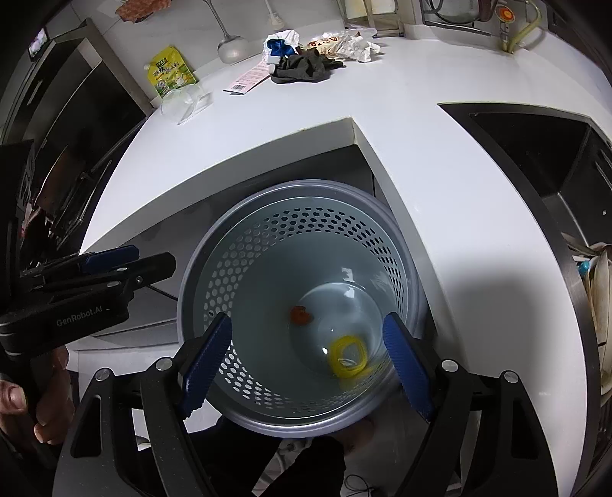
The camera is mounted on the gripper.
Prompt: Tell which is farther away: the grey perforated bin at (298,313) or the spot at (435,354).
Response: grey perforated bin at (298,313)

Prompt: Based on this photo, what's the distance between the spot at (450,340) and the spot at (349,356) in cm? No need to be exact. Just the number.
Response: 32

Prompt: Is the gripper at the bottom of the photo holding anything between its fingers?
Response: No, nothing held

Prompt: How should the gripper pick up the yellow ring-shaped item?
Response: Reach down from above with the fingers open, then close them gently on its rim.

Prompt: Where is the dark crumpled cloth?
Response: It is on the white countertop, next to some other crumpled items.

